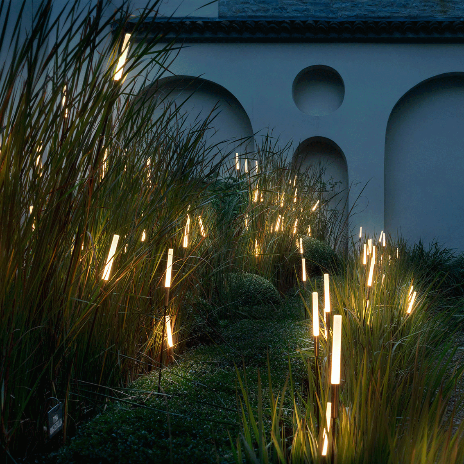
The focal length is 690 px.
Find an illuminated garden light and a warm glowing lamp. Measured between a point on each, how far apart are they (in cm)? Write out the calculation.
Illuminated garden light: at (336, 363), depth ≈ 250.3 cm
Warm glowing lamp: at (327, 429), depth ≈ 265.0 cm
Offset across the image ≈ 28.3 cm
Depth offset = 265.0 - 250.3 = 14.7 cm
Straight-line distance = √(offset across the image² + depth offset²) = √(28.3² + 14.7²) = 31.9 cm
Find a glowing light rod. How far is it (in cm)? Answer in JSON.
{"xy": [122, 58], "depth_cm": 291.7}
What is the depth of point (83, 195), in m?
2.89
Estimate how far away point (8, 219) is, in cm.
266.7
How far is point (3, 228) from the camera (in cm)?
265.4
